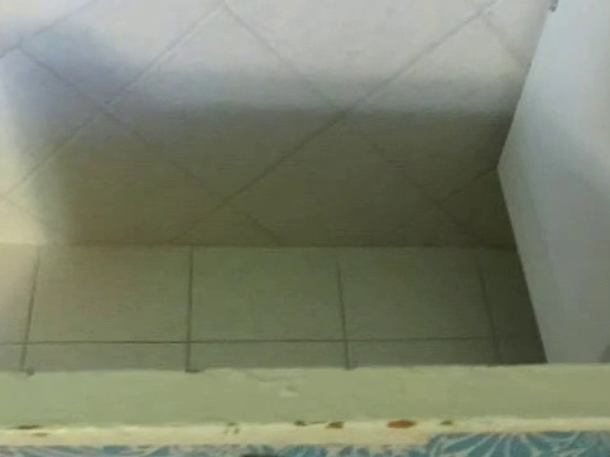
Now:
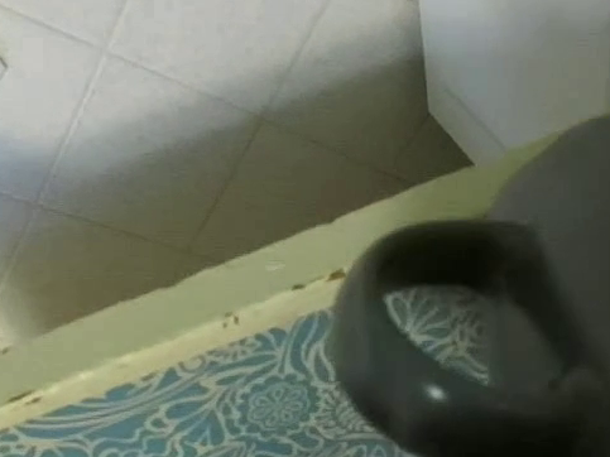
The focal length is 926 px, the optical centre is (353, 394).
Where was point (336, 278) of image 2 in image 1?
[334, 427]
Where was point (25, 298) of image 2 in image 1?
[60, 186]
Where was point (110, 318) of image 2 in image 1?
[131, 381]
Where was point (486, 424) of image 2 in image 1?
moved
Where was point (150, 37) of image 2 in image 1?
[270, 6]
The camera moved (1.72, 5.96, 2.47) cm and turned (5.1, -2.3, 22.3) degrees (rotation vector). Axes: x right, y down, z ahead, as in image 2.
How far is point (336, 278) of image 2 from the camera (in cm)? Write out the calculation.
Same point in image 1: (334, 427)
Lens distortion: small
Without the rotation = (334, 427) rotated by (-5.1, 2.3, -22.3) degrees = (400, 506)
Parallax in y = 506 − 278 = 228 px
Pixels from centre = 506 − 394 = 112 px
Depth = (focal length × move down − pixels from centre × move ahead) / parallax = (926 × 5.96 − 112 × 2.47) / 228 = (5518.96 − 276.64) / 228 = 5242.32 / 228 = 23.0 cm
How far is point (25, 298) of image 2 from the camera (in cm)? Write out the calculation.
Same point in image 1: (60, 186)
Lens distortion: small
Without the rotation = (60, 186) rotated by (-5.1, 2.3, -22.3) degrees = (63, 387)
Parallax in y = 387 − 298 = 89 px
Pixels from centre = 387 − 394 = -7 px
Depth = (focal length × move down − pixels from centre × move ahead) / parallax = (926 × 5.96 − (-7) × 2.47) / 89 = (5518.96 − (-17.29)) / 89 = 5536.25 / 89 = 62.2 cm
